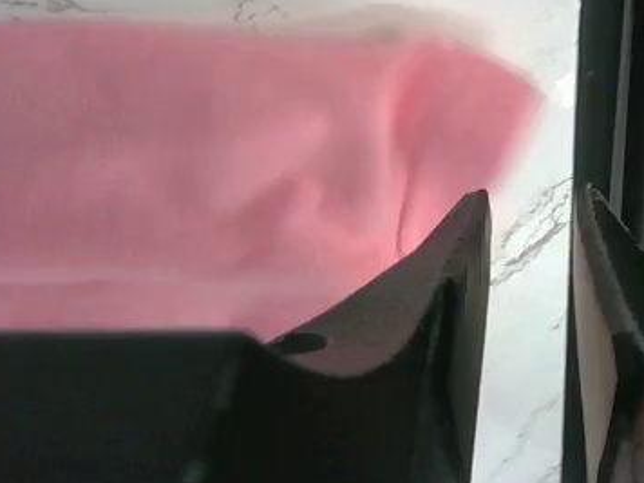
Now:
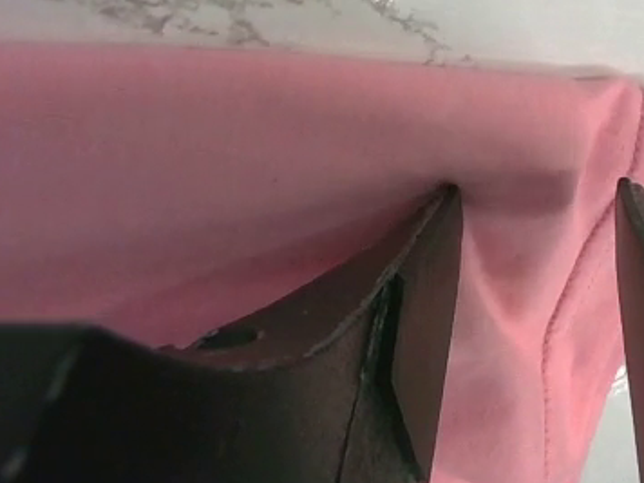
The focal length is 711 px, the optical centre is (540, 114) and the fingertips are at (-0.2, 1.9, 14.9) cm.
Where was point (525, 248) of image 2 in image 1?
[354, 178]
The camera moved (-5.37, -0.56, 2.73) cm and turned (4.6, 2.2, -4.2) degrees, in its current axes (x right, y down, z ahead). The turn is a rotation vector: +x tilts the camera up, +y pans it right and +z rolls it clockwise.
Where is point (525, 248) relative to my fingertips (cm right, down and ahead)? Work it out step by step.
Match in image 1: (354, 178)
Lens distortion: small
Without the rotation = (354, 178) rotated by (-4.6, -2.2, 4.2) degrees = (316, 222)
Disparity in x = 316 - 525 = -209 px
Pixels from centre = 316 - 540 = -224 px
Depth = (focal length * move right - pixels from centre * move ahead) / disparity = (711 * (-5.37) - (-224) * 2.73) / (-209) = (-3818.07 - (-611.52)) / (-209) = -3206.55 / (-209) = 15.3 cm
Right of the camera = (x - centre x) * depth / focal length = (525 - 540) * 15.3 / 711 = -0.3 cm
Down from the camera = (y - centre y) * depth / focal length = (248 - 114) * 15.3 / 711 = 2.9 cm
Offset = (right, down, depth) - fingertips = (-0.3, 2.9, 15.3) - (-0.2, 1.9, 14.9) = (-0.1, 1.0, 0.4) cm
Is that point where the fingertips would close? maybe
